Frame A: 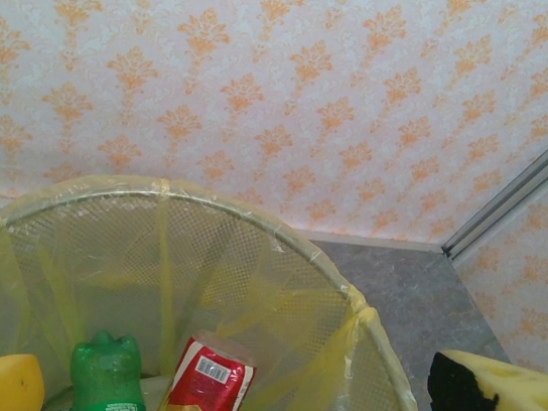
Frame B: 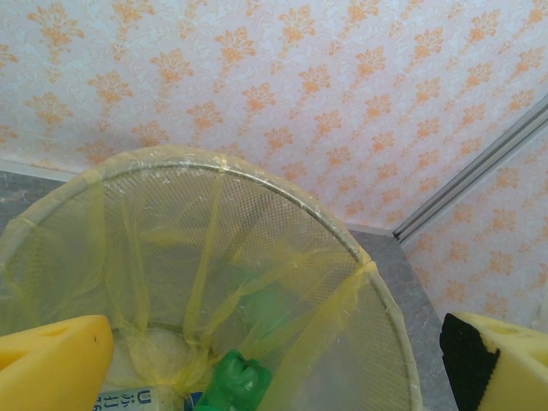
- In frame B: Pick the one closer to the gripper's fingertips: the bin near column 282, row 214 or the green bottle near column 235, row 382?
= bin
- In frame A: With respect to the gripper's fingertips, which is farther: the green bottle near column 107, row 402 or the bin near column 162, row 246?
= green bottle
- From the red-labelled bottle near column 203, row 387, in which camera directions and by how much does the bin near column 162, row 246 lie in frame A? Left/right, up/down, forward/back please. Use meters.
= left by 0.029 / up by 0.106 / back by 0.007
